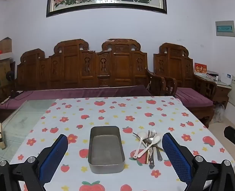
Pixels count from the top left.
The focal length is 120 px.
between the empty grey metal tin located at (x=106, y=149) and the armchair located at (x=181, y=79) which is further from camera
armchair

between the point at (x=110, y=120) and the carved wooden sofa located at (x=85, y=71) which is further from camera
carved wooden sofa located at (x=85, y=71)

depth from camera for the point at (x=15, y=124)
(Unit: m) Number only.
0.530

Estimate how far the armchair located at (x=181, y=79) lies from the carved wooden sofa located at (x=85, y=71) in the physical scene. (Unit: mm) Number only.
1414

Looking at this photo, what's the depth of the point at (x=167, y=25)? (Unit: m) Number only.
1.401

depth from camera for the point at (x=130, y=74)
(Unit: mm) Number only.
1544

